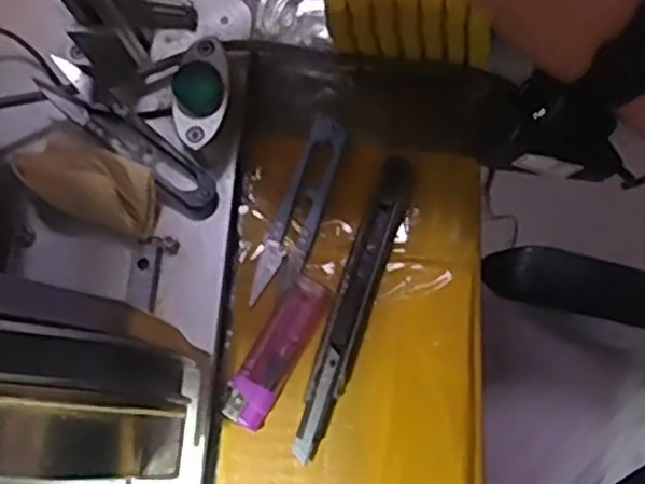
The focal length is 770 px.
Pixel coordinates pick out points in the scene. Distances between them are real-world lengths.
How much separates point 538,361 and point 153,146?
0.298 metres

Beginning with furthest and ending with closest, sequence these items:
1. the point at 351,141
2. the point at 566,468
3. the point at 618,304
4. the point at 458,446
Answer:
the point at 618,304, the point at 566,468, the point at 351,141, the point at 458,446

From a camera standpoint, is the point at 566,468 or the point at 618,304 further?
the point at 618,304

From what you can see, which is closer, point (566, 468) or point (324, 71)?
point (324, 71)

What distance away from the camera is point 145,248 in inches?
15.27

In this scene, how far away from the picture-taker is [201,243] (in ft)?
1.290

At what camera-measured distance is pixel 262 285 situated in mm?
397

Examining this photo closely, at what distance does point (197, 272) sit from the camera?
0.390 m

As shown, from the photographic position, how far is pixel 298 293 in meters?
0.385

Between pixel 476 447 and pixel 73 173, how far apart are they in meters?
0.233

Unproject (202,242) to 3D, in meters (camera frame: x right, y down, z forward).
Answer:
(-0.059, 0.000, 0.394)

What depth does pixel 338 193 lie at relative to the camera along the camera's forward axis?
1.341 feet

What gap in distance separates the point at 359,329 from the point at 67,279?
146 mm

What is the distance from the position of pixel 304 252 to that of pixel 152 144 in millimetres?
93

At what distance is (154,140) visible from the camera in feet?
1.313

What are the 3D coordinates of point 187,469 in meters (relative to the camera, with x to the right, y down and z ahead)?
(-0.064, 0.109, 0.371)

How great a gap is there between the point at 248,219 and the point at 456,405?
0.143 meters

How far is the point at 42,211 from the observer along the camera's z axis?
15.81 inches

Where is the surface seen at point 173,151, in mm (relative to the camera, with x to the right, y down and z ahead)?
(-74, -45, 399)

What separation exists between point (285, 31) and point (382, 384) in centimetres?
20.5

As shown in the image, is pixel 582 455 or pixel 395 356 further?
pixel 582 455

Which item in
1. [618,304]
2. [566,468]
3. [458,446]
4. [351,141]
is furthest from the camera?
[618,304]

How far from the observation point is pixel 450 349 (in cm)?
38.0
